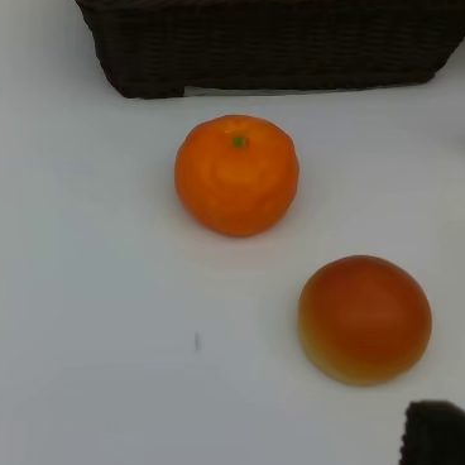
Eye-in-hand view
<question>is the round fruit at (235,163) thinner than 10 centimeters across
[A] No [B] Yes</question>
<answer>B</answer>
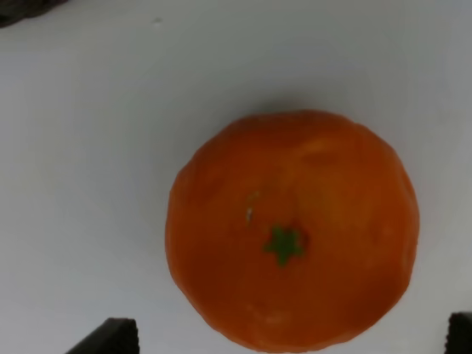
<question>is the red-orange round fruit at (293,220) thinner than 10 centimeters across
[A] Yes [B] No</question>
<answer>A</answer>
